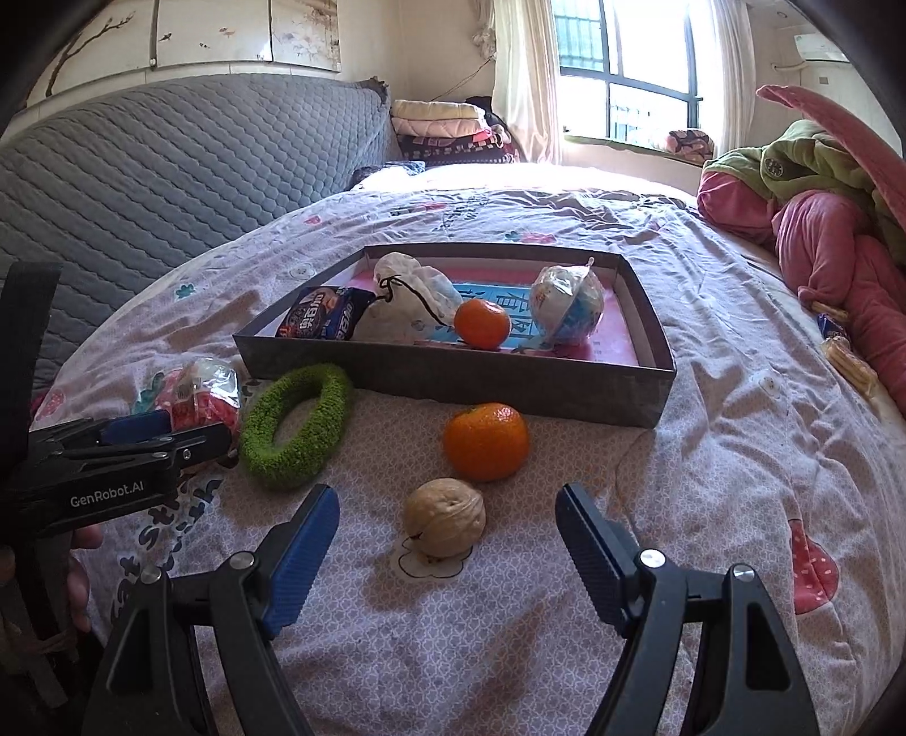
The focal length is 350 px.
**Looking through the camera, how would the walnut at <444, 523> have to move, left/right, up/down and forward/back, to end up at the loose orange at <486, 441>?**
right: 1.8 cm, then up: 2.9 cm, then forward: 2.2 cm

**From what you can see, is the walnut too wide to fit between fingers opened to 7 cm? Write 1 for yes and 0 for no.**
0

